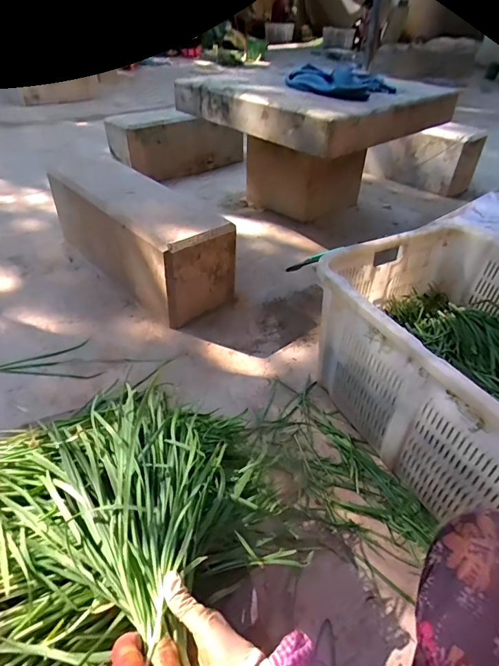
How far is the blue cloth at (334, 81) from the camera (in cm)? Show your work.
Edges: (288, 74), (395, 93)
Physical size ≈ 36.8 cm
Size in the image = √((395 - 288)² + (93 - 74)²) = 109 px
Focal length ≈ 390 px
Depth = focal length × physical size / size in the image = 390 × 36.8 / 109 = 131.7 cm
